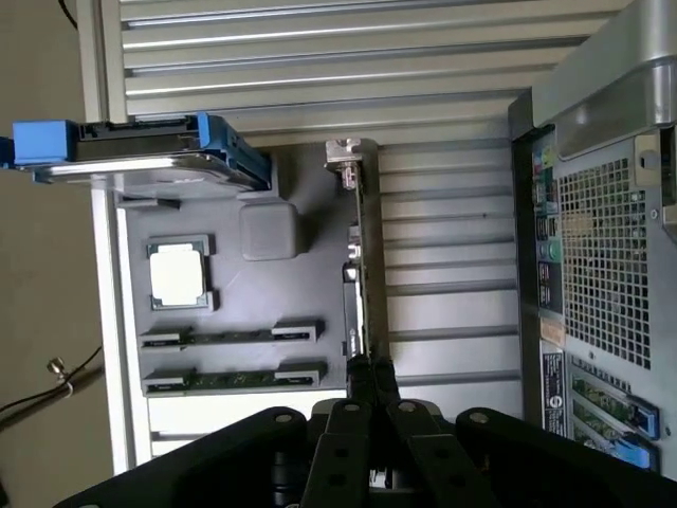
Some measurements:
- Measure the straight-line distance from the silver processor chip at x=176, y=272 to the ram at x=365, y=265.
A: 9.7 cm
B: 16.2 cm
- B
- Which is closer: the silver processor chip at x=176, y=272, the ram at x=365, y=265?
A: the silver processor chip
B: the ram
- B
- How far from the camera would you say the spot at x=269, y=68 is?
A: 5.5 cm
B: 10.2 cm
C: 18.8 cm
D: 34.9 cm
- D
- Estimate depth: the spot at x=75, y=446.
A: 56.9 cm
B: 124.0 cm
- B
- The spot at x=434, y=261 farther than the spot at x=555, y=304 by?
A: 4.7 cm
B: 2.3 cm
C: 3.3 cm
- A
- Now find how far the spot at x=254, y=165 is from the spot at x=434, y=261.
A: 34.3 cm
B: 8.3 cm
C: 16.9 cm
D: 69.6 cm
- C
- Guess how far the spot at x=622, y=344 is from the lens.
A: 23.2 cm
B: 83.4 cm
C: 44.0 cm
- A
